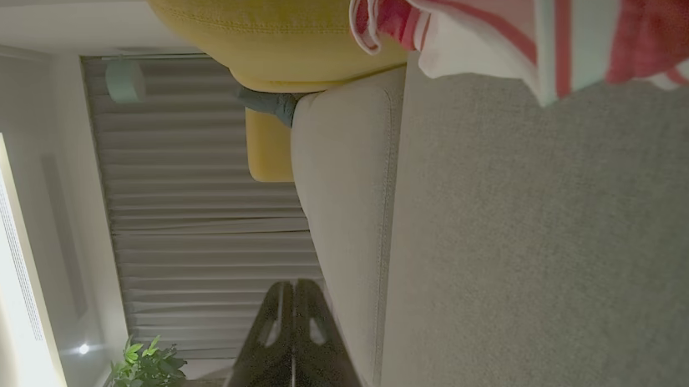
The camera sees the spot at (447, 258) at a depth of twenty-seven centimetres.
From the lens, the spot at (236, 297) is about three hundred ninety-seven centimetres away.
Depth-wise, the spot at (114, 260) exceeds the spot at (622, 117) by three hundred fifty-three centimetres.
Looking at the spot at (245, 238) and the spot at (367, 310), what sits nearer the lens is the spot at (367, 310).
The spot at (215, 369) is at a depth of three hundred seventy-three centimetres.
